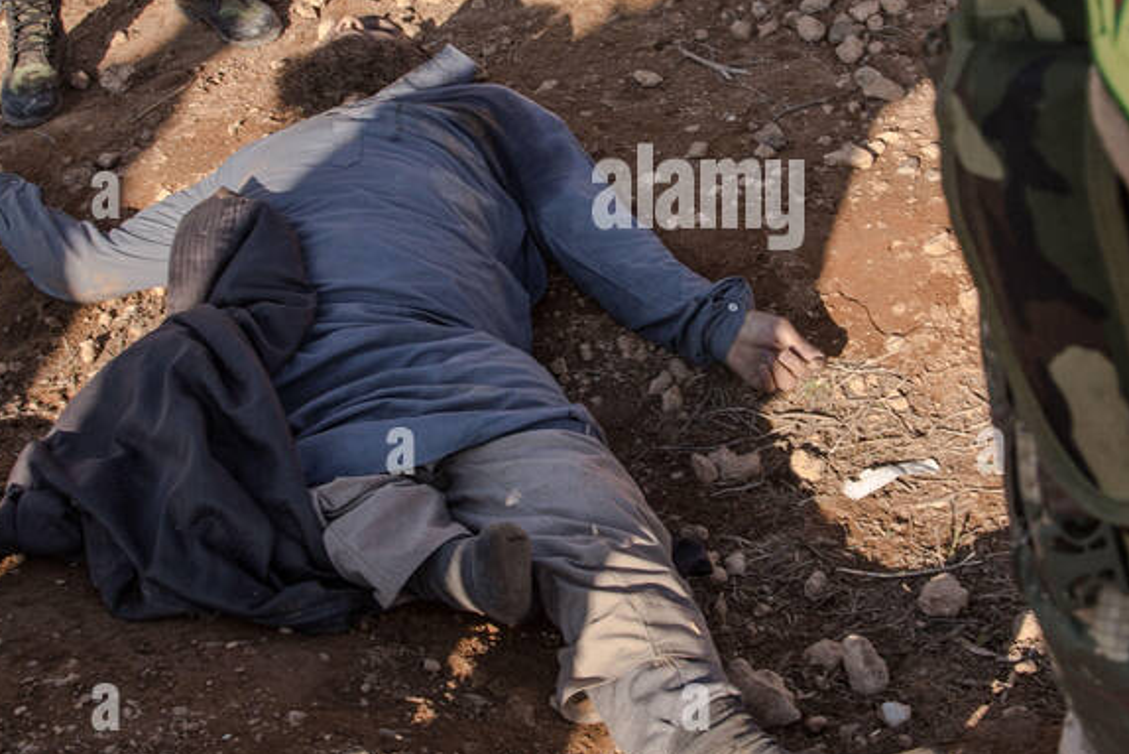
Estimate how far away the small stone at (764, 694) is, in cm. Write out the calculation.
Opposite edges: (738, 658), (788, 727)
True span ≈ 13.7 cm
Span in pixels = √((788 − 738)² + (727 − 658)²) = 85 px
Focal length ≈ 1740 px
Depth = focal length × true span ÷ span in pixels = 1740 × 13.7 ÷ 85 = 280.4 cm
